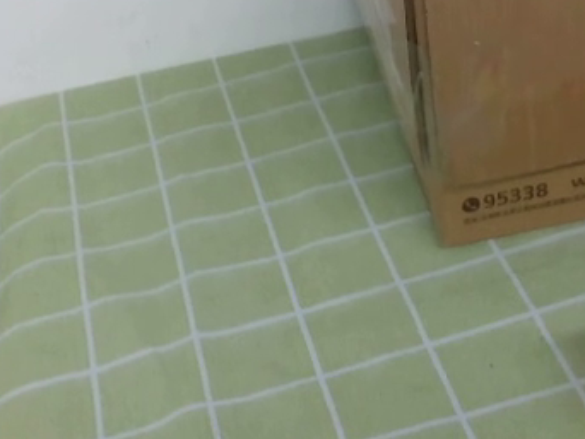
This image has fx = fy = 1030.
Quick sanity check: the spot at 41,94 more than 0.37 m out from the camera?
=> Yes.
Depth-wise, the spot at 166,76 or the spot at 48,337: which comes first?
=> The spot at 48,337.
Measured from the camera, is the spot at 250,122 farther than the spot at 330,349?
=> Yes.
From where the camera is, is the spot at 519,38 the more distant one compared to the spot at 77,134?
=> No.
Estimate the real-world distance between the spot at 77,134 and the spot at 48,337. Measure in m.
=> 0.182 m.
How far would I have to move to get from the spot at 519,38 to the spot at 330,349 in a straight line (m)?
=> 0.163 m.
Please estimate how far the spot at 250,122 lies from the spot at 166,76. Measure in m.
=> 0.091 m.
